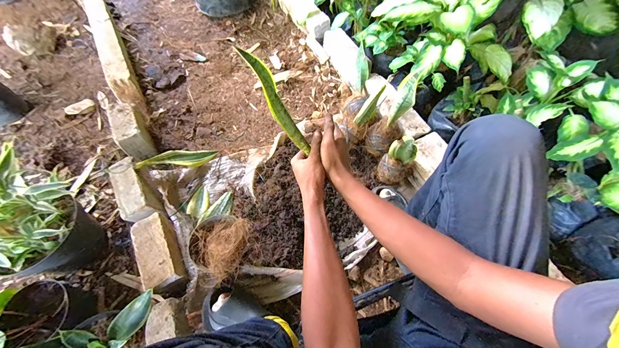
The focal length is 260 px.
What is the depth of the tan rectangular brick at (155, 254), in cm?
66.9
